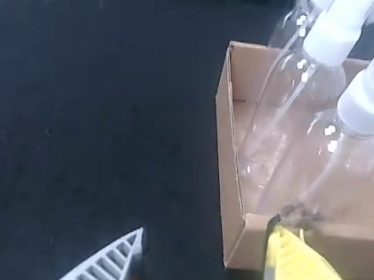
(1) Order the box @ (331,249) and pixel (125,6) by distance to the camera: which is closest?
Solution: the box @ (331,249)
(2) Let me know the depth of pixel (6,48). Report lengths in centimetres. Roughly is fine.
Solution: about 33 centimetres
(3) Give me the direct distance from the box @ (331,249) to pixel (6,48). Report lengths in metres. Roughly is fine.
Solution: about 0.28 metres
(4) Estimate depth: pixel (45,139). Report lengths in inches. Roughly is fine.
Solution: about 11 inches
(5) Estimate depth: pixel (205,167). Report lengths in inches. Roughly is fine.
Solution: about 11 inches
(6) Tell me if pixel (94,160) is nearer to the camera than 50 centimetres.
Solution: yes
